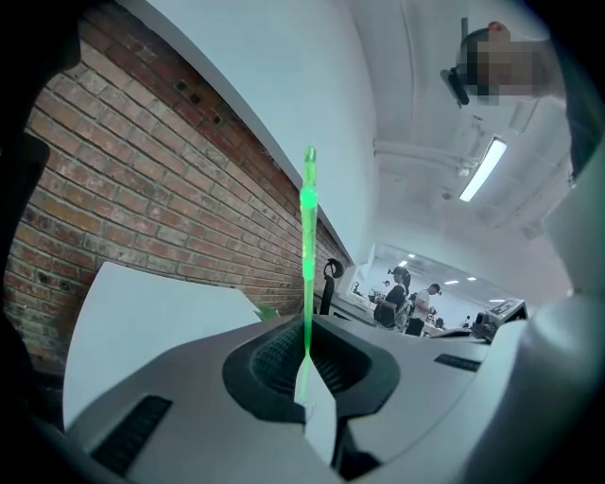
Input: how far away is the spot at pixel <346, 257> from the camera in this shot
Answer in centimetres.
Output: About 252.9 centimetres
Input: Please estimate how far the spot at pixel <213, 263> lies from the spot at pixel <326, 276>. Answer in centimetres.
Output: About 89.3 centimetres
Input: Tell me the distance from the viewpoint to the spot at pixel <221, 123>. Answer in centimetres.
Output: About 41.6 centimetres
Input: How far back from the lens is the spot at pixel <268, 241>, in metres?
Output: About 0.868 metres
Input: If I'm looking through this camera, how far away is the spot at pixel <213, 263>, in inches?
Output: About 23.5 inches
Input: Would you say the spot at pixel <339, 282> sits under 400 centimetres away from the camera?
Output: Yes
